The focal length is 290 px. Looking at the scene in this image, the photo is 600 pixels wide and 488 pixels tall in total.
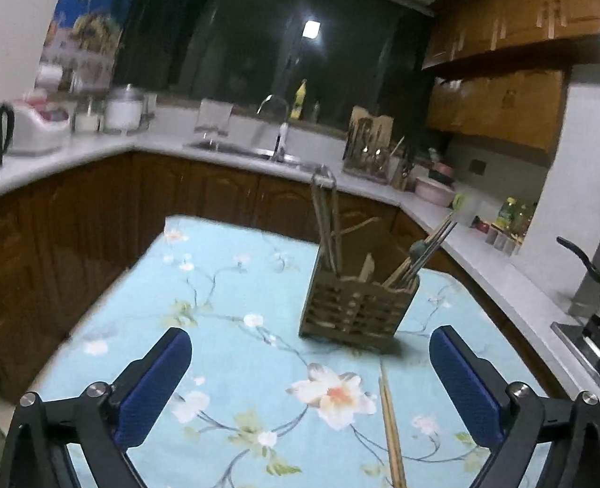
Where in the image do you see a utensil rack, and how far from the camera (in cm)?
(368, 143), 164.8 cm

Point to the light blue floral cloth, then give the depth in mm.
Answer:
(227, 294), 467 mm

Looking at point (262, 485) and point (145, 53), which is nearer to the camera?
point (262, 485)

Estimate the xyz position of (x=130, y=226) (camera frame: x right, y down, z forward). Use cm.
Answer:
(-96.0, -10.2, 144.7)

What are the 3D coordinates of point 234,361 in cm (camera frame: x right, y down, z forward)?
(-8.4, 14.9, 34.2)

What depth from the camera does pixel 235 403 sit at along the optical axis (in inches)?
11.15

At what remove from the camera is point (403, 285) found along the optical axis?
1.320 feet

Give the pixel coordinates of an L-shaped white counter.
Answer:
(86, 153)

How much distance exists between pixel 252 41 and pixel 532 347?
2.253m

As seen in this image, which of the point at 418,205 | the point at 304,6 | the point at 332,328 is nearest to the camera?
the point at 332,328

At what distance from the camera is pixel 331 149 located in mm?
1838

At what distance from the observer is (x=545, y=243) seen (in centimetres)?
76.2

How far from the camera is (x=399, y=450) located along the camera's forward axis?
258 millimetres

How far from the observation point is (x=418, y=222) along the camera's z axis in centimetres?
118.1

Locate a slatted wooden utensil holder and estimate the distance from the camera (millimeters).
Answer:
[357, 308], 396 millimeters

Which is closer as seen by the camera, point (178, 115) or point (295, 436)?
point (295, 436)

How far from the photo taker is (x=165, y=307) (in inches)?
15.51

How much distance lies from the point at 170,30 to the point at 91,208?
5.137ft

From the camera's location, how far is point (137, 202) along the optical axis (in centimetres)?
139.5

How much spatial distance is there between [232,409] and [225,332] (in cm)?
12.9

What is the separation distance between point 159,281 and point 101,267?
1108 mm
